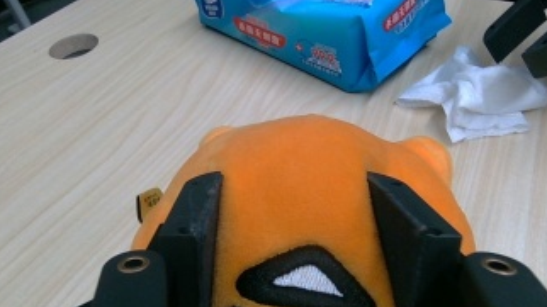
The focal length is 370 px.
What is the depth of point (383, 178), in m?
0.10
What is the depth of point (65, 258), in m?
0.21
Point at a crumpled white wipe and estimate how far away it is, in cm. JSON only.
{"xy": [478, 95], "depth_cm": 24.1}
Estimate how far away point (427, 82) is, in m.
0.28
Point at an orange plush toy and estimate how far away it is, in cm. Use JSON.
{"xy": [308, 165], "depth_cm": 9.6}
